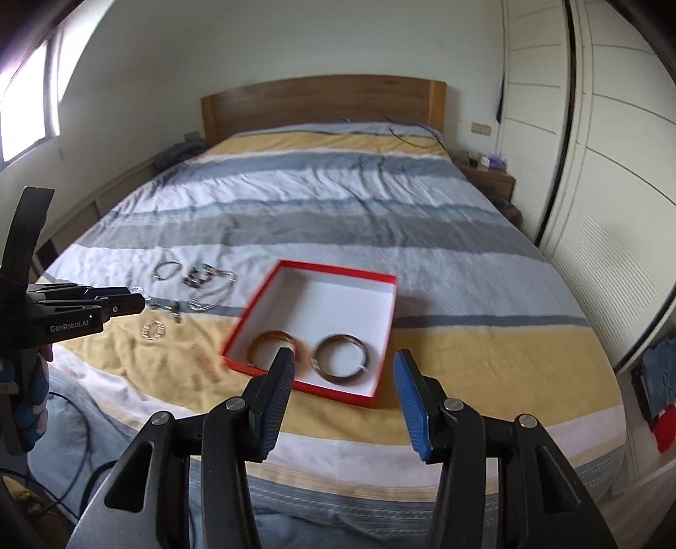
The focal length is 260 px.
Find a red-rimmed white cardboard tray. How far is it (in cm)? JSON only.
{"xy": [313, 302], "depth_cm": 41.7}
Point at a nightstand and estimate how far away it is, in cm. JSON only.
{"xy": [496, 183], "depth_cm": 144.0}
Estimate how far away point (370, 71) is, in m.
1.33
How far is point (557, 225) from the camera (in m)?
1.04
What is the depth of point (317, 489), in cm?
20.1
